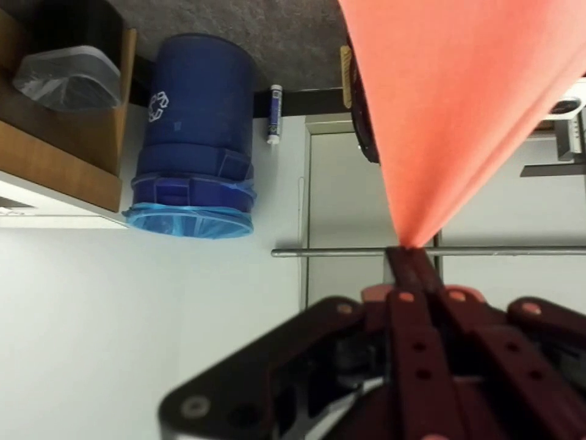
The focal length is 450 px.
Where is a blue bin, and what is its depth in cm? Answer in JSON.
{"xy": [195, 134], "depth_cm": 214.7}
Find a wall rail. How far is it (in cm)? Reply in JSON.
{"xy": [537, 250], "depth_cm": 218.7}
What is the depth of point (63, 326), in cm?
217.6
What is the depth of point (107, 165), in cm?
190.8
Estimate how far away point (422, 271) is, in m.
0.144
